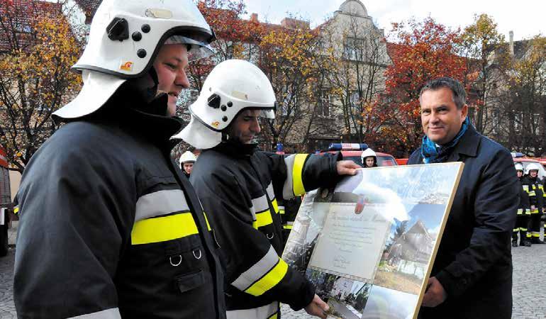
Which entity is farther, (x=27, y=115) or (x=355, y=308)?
(x=27, y=115)

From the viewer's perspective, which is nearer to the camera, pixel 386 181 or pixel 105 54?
pixel 105 54

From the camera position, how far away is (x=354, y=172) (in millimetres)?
2967

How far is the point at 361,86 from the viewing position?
94.6ft

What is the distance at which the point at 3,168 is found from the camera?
1173 cm

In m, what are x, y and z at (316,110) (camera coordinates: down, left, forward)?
(-2.97, -2.67, 26.81)

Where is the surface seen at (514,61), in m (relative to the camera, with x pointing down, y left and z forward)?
(-8.27, -20.32, 36.91)

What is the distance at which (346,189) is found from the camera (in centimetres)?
290

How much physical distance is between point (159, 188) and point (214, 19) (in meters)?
19.5

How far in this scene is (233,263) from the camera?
8.34ft

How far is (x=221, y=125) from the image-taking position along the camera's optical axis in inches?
116

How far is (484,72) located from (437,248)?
3317 centimetres

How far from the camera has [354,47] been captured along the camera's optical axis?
27.5 meters

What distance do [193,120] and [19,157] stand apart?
12.6 m

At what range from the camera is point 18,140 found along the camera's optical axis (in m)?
13.5

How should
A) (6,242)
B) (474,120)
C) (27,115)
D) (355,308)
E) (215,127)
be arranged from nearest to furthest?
(355,308)
(215,127)
(6,242)
(27,115)
(474,120)

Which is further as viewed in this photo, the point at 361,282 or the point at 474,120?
the point at 474,120

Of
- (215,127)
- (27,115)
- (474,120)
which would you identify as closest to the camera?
(215,127)

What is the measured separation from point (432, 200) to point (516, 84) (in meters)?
37.6

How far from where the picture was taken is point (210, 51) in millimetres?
2197

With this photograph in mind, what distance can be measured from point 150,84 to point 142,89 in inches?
3.6

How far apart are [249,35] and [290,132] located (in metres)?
8.26

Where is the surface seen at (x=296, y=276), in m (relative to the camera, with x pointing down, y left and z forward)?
(0.70, -0.14, 2.62)
